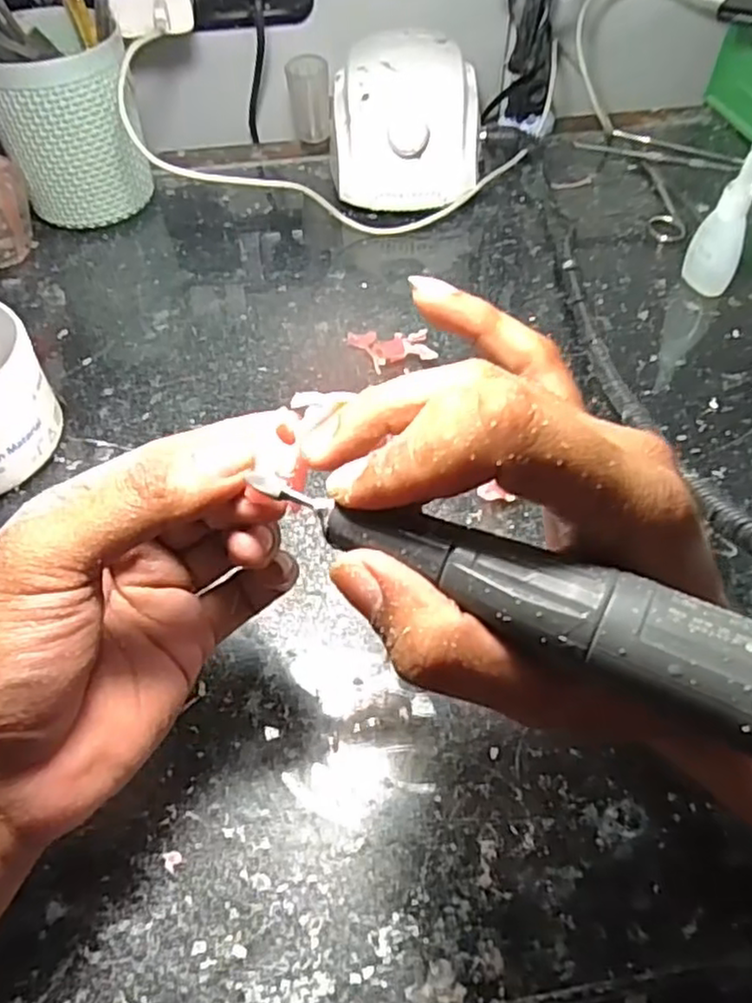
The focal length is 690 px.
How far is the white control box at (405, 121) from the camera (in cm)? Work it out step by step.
Edges: (405, 30), (405, 213)
Real span ≈ 13.2 cm
Span in the image = 213 - 30 = 183 px
Distance = focal length · real span / span in the image = 690 · 13.2 / 183 = 49.8 cm
